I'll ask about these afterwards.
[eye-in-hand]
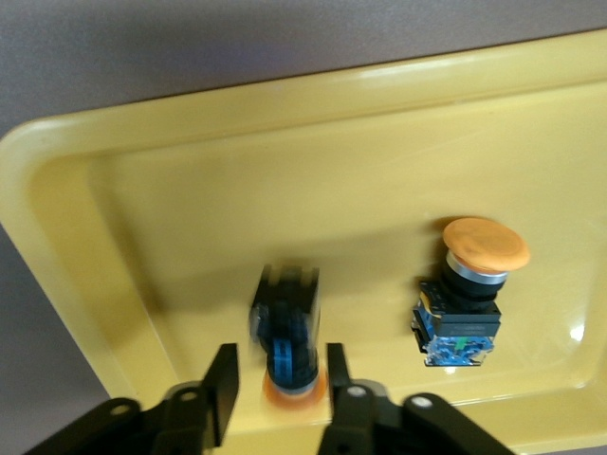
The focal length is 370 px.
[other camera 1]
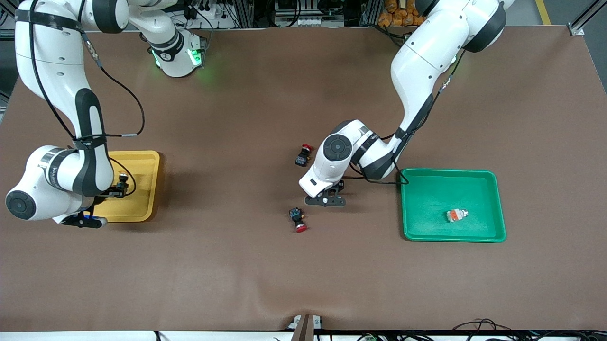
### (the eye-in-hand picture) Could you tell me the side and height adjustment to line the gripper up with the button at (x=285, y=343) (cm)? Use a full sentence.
The end effector points straight at the button at (x=285, y=343) after shifting 0.2 centimeters right and 1.0 centimeters up.

